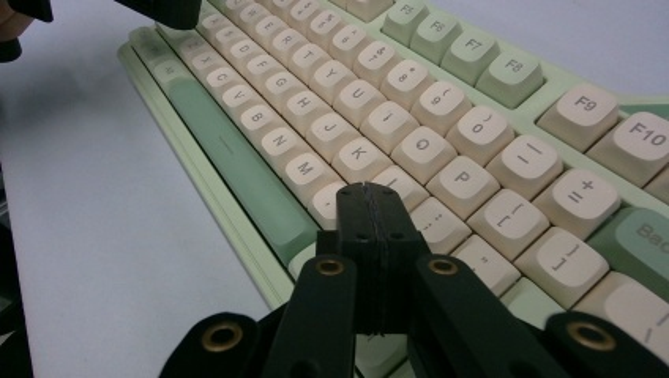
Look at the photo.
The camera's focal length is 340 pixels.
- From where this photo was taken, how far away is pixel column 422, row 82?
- About 0.136 m.
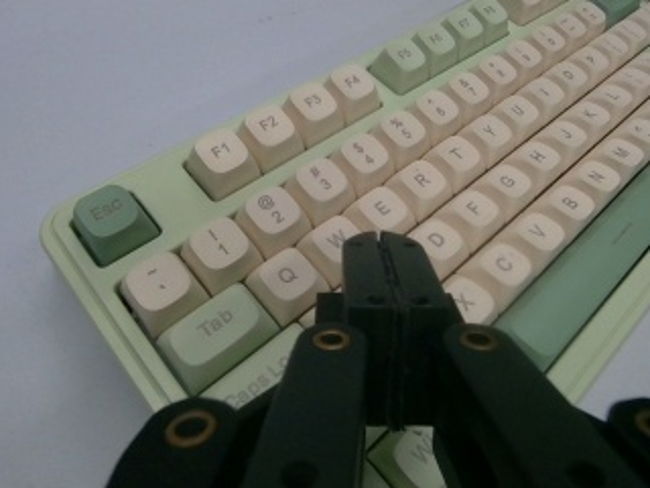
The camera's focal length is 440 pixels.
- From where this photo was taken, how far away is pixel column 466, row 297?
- About 0.125 m.
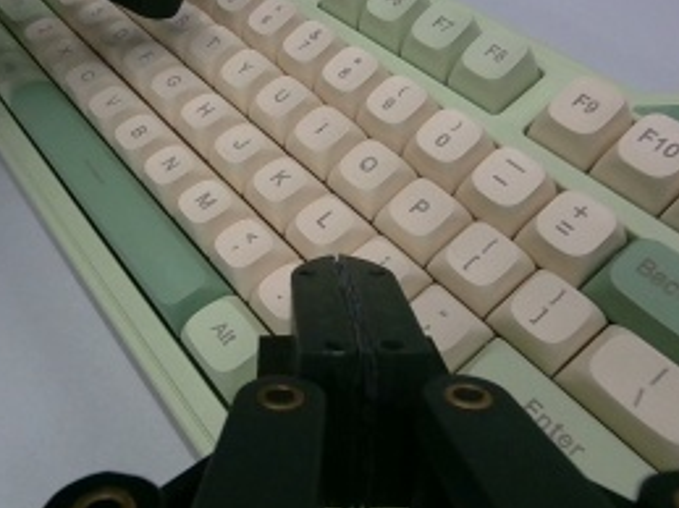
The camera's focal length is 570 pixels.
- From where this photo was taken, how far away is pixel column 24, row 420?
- About 0.155 m.
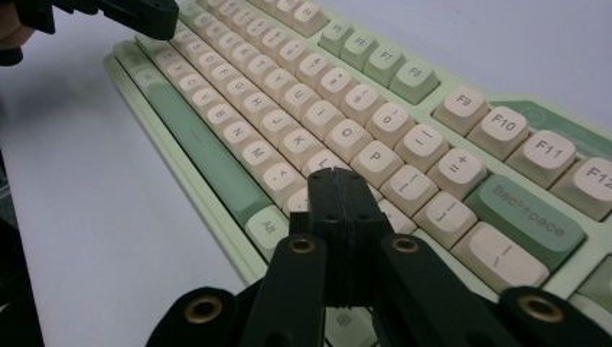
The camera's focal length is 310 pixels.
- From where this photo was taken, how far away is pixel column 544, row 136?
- About 0.123 m.
